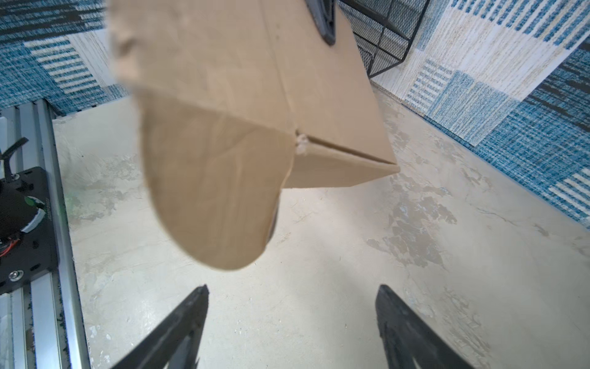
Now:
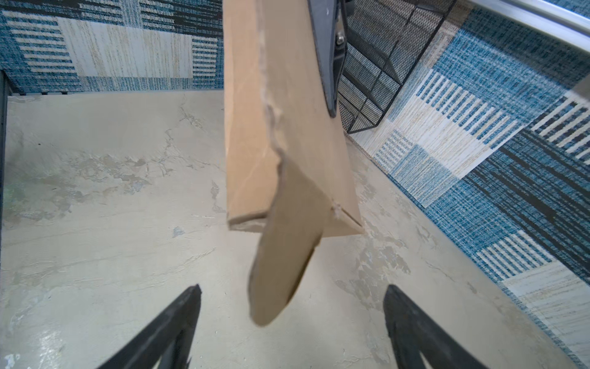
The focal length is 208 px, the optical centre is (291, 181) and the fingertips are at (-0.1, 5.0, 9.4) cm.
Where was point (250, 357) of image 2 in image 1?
[285, 318]
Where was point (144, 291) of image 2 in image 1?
[184, 268]
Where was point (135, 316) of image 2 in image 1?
[179, 290]
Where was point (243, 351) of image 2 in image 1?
[277, 313]
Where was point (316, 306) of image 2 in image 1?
[347, 268]
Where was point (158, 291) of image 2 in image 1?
[195, 268]
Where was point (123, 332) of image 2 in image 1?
[172, 303]
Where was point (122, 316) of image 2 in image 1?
[169, 291]
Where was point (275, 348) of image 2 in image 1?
[310, 306]
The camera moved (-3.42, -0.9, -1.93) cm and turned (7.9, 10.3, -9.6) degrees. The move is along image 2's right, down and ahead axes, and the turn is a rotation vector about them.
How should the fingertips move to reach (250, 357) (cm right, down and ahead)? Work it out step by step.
Same point in image 1: (285, 318)
Lens distortion: small
With the camera's turn undone = (285, 318) rotated by (-7.9, -10.3, 9.6) degrees = (215, 362)
Disparity in x = 215 − 250 = -35 px
Pixels from centre = 215 − 291 = -76 px
Depth = (focal length × move right − pixels from centre × move ahead) / disparity = (208 × (-3.42) − (-76) × (-1.93)) / (-35) = (-711.36 − 146.68) / (-35) = -858.04 / (-35) = 24.5 cm
Right of the camera ≈ -4.8 cm
Down from the camera ≈ 19.5 cm
From the fingertips = (right, down, depth) − fingertips = (-4.8, 19.5, 24.5) − (-0.1, 5.0, 9.4) = (-4.7, 14.5, 15.1) cm
Between the fingers? no
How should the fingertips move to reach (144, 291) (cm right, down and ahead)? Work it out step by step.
Same point in image 1: (184, 268)
Lens distortion: small
With the camera's turn undone = (184, 268) rotated by (-7.9, -10.3, 9.6) degrees = (102, 291)
Disparity in x = 102 − 144 = -42 px
Pixels from centre = 102 − 291 = -189 px
Depth = (focal length × move right − pixels from centre × move ahead) / disparity = (208 × (-3.42) − (-189) × (-1.93)) / (-42) = (-711.36 − 364.77) / (-42) = -1076.13 / (-42) = 25.6 cm
Right of the camera ≈ -18.1 cm
Down from the camera ≈ 12.7 cm
From the fingertips = (right, down, depth) − fingertips = (-18.1, 12.7, 25.6) − (-0.1, 5.0, 9.4) = (-18.0, 7.7, 16.2) cm
Between the fingers? no
